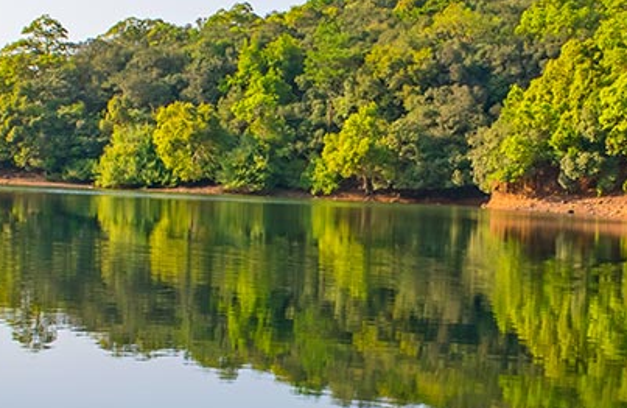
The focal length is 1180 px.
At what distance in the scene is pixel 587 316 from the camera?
23221 mm

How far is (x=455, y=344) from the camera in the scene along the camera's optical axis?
19558mm

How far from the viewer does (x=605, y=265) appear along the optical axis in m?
35.4

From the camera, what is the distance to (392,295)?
26.4 metres

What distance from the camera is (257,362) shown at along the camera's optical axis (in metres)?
17.4

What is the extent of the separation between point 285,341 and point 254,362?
2097 millimetres

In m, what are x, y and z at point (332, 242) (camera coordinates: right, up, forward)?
(0.72, -1.44, 44.06)

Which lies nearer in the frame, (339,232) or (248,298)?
(248,298)

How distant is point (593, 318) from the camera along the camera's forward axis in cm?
2298

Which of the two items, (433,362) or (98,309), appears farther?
(98,309)

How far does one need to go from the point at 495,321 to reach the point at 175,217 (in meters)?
39.0

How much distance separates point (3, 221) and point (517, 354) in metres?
35.8

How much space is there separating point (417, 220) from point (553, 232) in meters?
12.1

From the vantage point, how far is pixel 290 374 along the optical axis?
54.2ft

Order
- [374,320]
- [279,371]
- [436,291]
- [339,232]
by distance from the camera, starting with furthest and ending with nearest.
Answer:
[339,232] → [436,291] → [374,320] → [279,371]

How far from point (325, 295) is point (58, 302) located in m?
5.88

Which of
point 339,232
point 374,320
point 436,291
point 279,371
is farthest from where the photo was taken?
point 339,232

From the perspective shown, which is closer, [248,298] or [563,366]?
[563,366]

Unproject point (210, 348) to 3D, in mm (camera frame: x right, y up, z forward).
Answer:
(-1609, -2277, 18654)

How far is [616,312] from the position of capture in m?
23.9

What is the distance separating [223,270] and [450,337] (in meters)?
11.7

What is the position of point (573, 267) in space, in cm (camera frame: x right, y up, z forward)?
(781, -189, 3482)

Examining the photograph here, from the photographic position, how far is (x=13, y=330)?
1974cm
